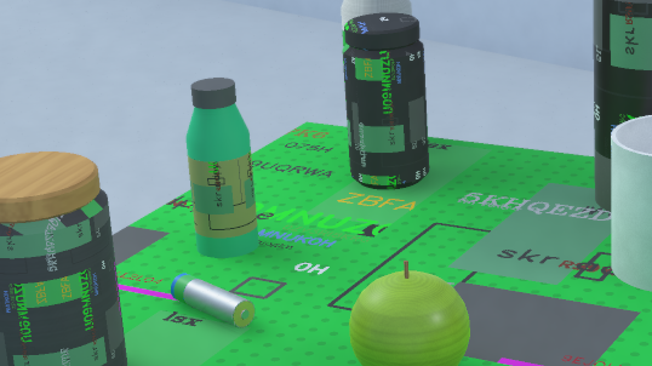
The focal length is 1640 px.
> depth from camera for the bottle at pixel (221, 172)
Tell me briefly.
Maybe 111.2 cm.
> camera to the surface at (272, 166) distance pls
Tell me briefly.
Looks like 130.4 cm.
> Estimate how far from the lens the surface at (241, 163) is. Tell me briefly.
Estimated at 111.6 cm.
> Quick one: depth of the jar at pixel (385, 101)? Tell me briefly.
Roughly 120.7 cm from the viewpoint.
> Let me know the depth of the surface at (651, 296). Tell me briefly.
Close to 103.0 cm.
